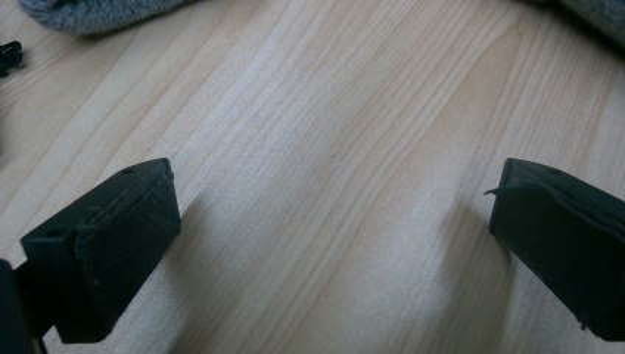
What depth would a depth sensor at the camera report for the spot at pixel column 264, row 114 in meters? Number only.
0.11
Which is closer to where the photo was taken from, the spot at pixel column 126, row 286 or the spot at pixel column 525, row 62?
spot at pixel column 126, row 286
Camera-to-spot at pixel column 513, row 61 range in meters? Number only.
0.12
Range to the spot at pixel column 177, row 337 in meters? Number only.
0.08
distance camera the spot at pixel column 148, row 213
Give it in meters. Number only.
0.07
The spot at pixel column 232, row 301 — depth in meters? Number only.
0.09
